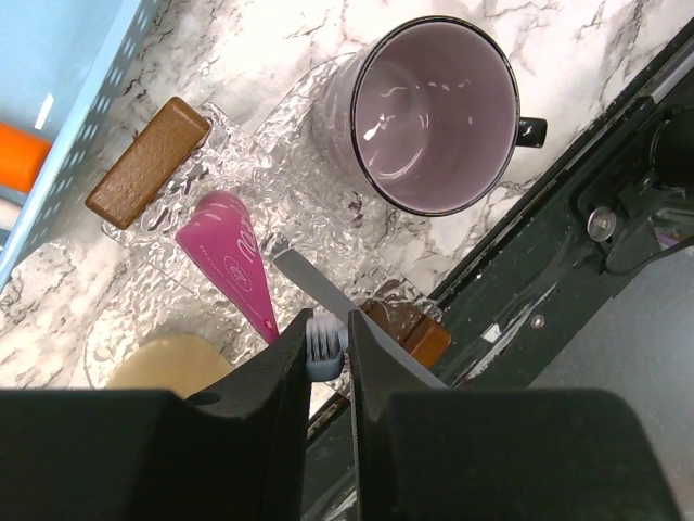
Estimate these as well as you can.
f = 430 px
Estimate depth: the spot at pixel (650, 352). Give it in mm. Roughly is fine. Digits only.
Answer: 424
Need depth of the spot at pixel (667, 27) from the camera. Give it in mm. Roughly is fine. Digits only.
Answer: 333
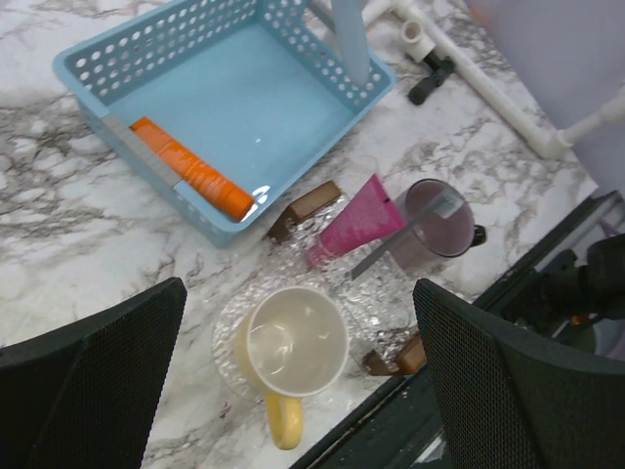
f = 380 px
Estimate depth: the spot at pixel (117, 420). Give it in mm. Roughly is fine. Digits only.
Answer: 101
Need depth of the spot at pixel (225, 362) from the camera. Give it in mm. Roughly is fine. Digits only.
Answer: 359
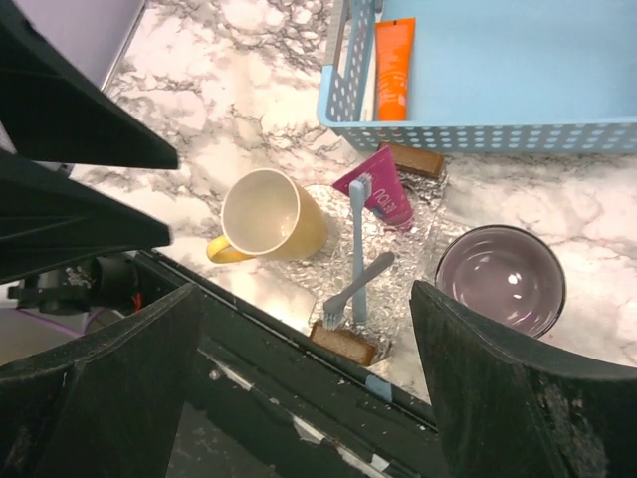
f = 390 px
Estimate depth: the spot at pixel (7, 219). Give it in mm. Roughly is fine. Digits only.
Answer: 144
Need depth of the spot at pixel (455, 39) from the camera. Give it in mm. Roughly is fine. Digits only.
Answer: 421
